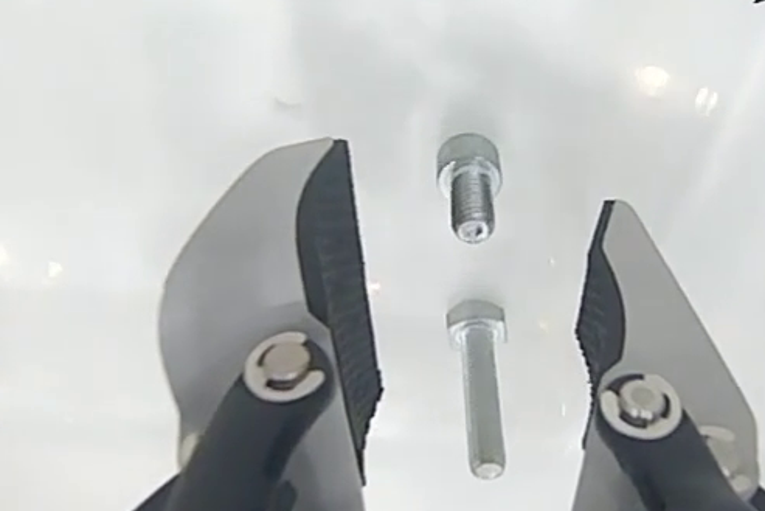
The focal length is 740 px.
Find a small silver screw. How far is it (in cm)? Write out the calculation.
Pixel: (466, 163)
Edge pixels: (469, 134), (469, 243)
Apparent size = 243 - 134 = 109 px
Actual size: about 2.1 cm
Distance = focal length * actual size / apparent size = 740 * 2.1 / 109 = 14.3 cm
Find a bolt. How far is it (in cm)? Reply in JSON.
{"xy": [472, 323], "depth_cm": 17.3}
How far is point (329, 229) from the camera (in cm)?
11.1
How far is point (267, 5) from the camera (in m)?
0.12
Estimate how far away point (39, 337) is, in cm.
17.9
